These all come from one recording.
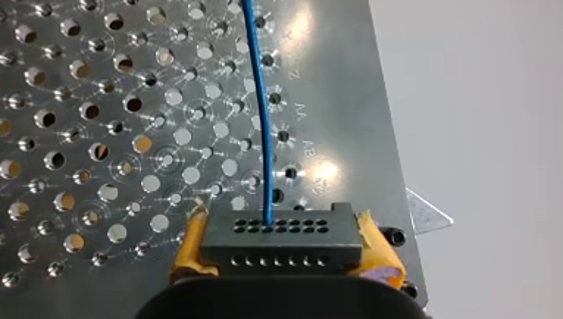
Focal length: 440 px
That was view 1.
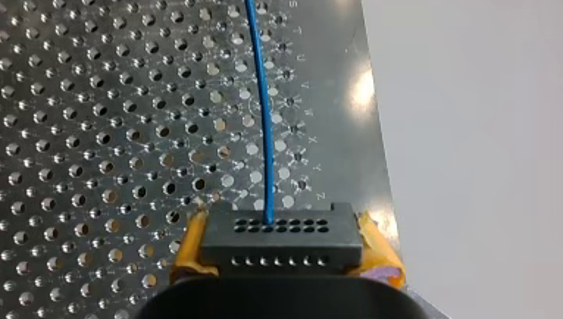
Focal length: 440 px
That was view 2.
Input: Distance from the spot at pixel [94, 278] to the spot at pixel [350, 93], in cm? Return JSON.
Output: {"result_cm": 21.5}
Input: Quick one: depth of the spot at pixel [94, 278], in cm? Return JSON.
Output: {"result_cm": 29.0}
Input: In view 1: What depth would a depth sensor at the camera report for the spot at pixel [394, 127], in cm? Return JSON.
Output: {"result_cm": 26.4}
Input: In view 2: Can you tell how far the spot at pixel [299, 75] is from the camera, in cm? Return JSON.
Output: {"result_cm": 31.6}
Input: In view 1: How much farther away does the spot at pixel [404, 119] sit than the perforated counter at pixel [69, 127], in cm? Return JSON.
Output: {"result_cm": 5.7}
